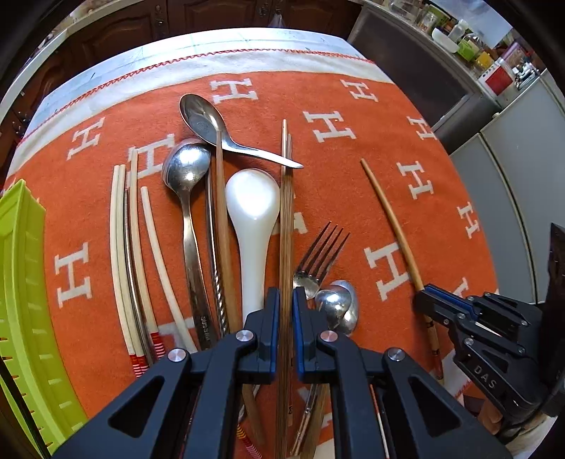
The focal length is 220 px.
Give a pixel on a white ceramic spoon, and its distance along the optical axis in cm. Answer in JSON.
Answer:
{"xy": [253, 211], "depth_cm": 13.7}

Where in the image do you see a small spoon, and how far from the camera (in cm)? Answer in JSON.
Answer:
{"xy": [338, 303], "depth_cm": 13.3}

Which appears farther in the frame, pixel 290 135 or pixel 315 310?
pixel 290 135

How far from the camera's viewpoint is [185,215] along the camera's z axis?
0.134m

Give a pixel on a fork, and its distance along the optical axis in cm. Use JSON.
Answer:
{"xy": [321, 250], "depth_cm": 15.7}

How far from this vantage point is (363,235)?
6.61 inches

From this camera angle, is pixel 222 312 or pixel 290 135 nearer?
pixel 222 312

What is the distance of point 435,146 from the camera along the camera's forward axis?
23.7 cm

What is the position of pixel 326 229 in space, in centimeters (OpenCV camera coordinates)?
(3.4, -0.8, 16.2)

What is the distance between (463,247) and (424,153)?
129 mm

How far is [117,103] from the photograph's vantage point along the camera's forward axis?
158mm

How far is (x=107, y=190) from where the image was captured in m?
0.135

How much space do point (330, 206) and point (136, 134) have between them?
190mm

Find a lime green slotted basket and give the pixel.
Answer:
[21,282]

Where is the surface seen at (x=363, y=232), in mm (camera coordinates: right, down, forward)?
(67, -6, 169)

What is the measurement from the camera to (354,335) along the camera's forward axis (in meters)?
0.143

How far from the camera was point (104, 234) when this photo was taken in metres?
0.126

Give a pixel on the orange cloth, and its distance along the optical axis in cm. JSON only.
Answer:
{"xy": [353, 197], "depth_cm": 17.6}

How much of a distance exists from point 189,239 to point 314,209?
0.309ft

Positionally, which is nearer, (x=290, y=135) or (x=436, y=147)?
(x=290, y=135)

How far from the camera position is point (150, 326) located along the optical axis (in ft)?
0.380

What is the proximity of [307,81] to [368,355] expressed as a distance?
0.280m
